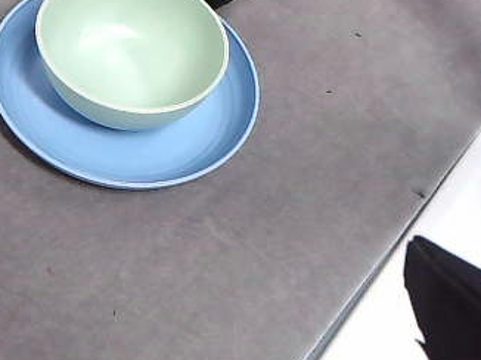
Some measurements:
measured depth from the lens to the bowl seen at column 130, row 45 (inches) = 21.0
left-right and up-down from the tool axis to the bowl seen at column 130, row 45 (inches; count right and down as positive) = -1.0, 3.0
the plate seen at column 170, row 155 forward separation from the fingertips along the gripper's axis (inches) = 12.8
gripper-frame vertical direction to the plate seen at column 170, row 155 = down
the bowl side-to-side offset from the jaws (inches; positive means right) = -1.0
